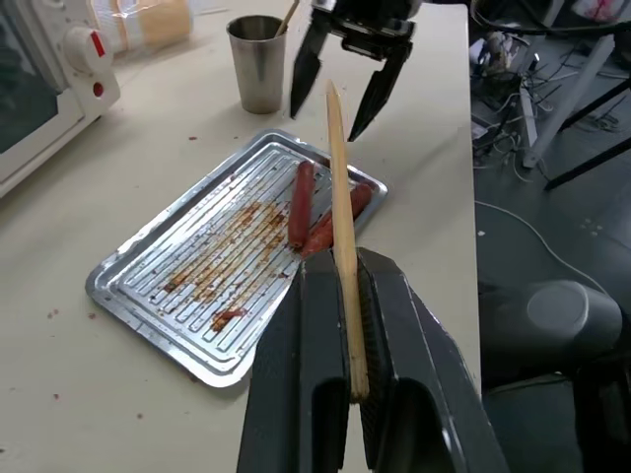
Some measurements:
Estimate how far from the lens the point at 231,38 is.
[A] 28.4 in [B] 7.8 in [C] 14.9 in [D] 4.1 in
C
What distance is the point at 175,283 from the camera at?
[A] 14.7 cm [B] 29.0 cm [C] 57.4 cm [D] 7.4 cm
B
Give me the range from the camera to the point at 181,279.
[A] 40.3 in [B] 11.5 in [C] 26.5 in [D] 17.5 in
B
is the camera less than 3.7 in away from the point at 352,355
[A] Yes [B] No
A
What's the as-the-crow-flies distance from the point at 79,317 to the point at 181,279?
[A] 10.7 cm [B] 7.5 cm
B
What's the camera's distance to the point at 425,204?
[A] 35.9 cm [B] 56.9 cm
A
